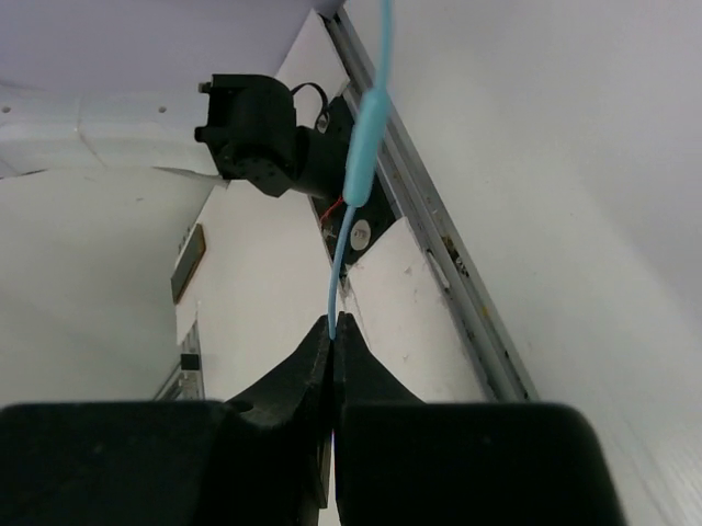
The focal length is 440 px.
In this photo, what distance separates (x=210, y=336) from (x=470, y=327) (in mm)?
544

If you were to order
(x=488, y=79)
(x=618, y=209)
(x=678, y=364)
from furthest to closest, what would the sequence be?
(x=488, y=79), (x=618, y=209), (x=678, y=364)

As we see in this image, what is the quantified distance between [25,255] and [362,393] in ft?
3.272

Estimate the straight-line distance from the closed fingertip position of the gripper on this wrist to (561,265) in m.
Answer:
0.169

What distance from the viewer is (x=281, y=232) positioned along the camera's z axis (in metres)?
0.576

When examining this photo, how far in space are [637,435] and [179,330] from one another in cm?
80.0

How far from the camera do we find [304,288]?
1.659 feet

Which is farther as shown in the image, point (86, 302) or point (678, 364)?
point (86, 302)

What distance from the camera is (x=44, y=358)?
1097 mm

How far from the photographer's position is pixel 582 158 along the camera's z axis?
0.256 meters

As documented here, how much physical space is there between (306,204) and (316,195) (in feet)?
0.303

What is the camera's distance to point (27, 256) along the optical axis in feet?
2.770

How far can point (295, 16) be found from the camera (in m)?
0.593

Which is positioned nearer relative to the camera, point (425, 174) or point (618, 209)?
point (618, 209)

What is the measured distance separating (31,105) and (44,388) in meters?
1.135

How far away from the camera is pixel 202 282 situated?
80.8cm

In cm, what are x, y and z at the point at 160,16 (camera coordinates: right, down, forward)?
(-24.9, -32.2, 55.4)

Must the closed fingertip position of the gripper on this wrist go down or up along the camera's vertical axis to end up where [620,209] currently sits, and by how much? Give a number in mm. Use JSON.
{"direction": "up", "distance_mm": 50}

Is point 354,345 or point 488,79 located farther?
point 488,79

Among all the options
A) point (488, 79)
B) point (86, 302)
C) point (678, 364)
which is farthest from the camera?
point (86, 302)

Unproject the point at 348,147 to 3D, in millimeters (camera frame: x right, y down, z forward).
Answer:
(-5, -121, 442)

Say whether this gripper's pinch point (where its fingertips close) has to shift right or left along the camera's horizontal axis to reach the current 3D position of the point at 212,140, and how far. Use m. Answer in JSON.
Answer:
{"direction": "left", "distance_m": 0.108}

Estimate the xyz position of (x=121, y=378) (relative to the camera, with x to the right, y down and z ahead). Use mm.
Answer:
(-692, 336, 1283)

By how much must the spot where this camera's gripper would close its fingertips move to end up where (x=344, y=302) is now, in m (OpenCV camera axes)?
(-0.003, 0.017, 0.280)

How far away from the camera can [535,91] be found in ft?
0.949

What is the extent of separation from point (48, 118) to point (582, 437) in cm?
42.6

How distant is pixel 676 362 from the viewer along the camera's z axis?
20.3 cm
